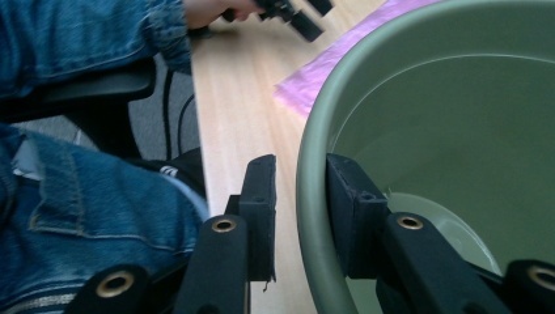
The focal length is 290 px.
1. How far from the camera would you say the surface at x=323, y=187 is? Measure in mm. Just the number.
91
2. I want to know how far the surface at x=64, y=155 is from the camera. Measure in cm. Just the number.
26.4
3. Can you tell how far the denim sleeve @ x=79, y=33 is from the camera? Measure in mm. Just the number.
332
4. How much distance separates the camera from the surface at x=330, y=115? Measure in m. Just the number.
0.107
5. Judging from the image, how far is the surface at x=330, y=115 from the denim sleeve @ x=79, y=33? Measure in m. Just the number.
0.363
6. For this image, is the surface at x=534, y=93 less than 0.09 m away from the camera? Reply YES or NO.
NO.
